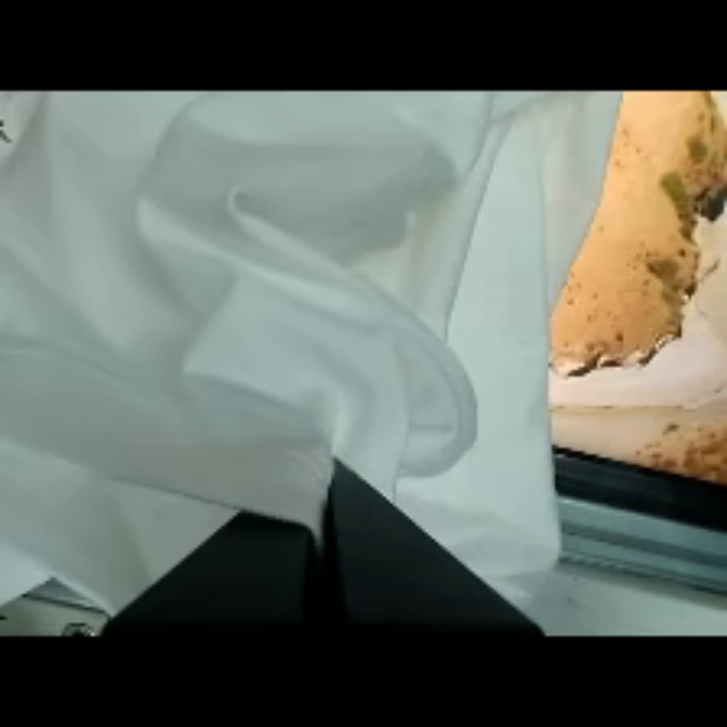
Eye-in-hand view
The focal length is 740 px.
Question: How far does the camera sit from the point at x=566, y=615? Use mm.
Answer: That's 433mm.

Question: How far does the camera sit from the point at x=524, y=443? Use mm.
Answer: That's 384mm.

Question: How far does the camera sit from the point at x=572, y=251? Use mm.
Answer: That's 358mm.

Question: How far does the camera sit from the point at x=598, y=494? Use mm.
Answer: That's 408mm.

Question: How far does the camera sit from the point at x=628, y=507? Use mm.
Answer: That's 410mm.

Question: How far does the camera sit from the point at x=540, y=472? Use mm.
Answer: That's 391mm.

